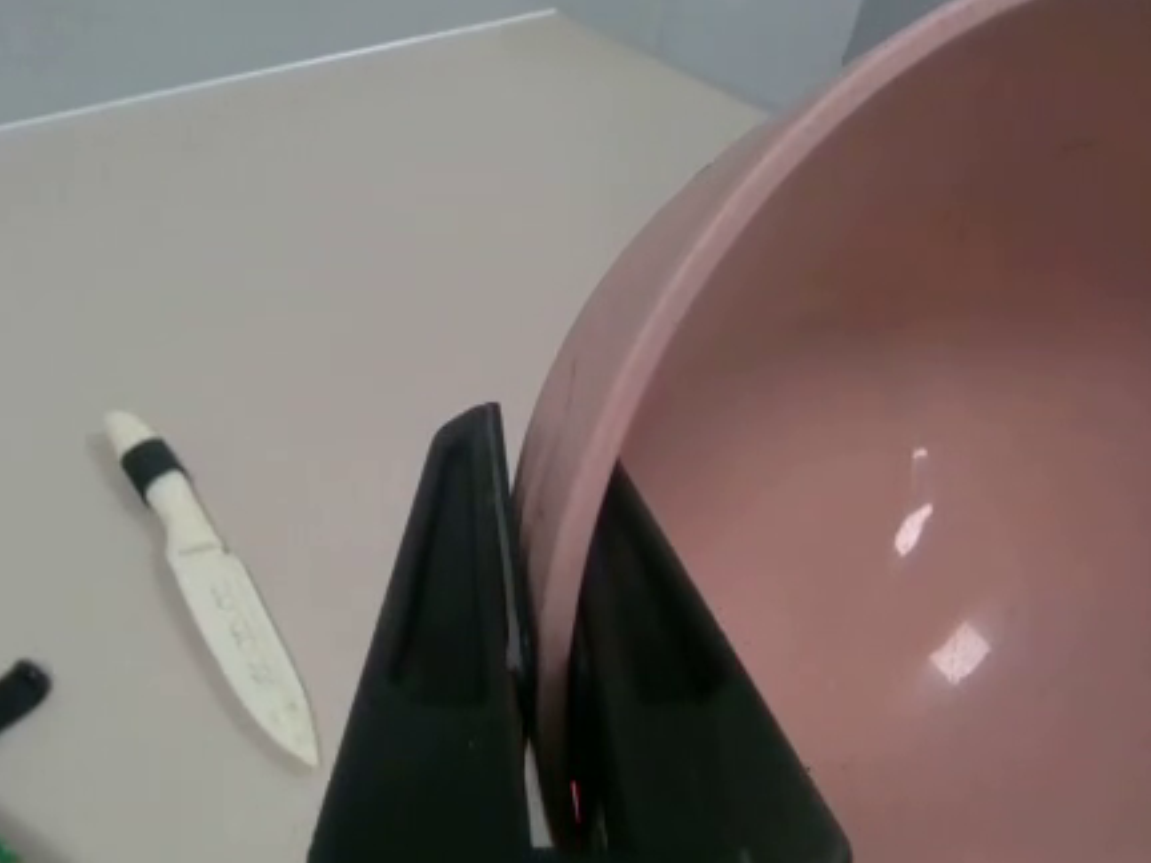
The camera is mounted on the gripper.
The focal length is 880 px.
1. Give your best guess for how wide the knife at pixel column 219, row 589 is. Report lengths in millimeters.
About 26 mm across.
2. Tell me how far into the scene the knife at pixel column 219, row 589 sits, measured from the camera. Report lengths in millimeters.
It's roughly 354 mm from the lens.
